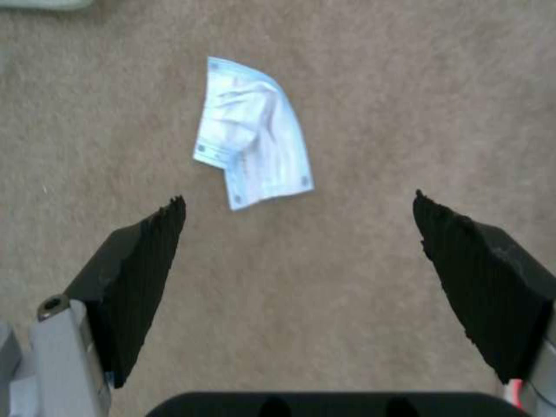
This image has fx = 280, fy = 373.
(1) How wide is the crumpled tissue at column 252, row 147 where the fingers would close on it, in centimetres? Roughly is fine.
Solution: That'd be about 11 cm.
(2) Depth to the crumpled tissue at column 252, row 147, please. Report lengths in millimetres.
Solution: It's roughly 293 mm from the lens.
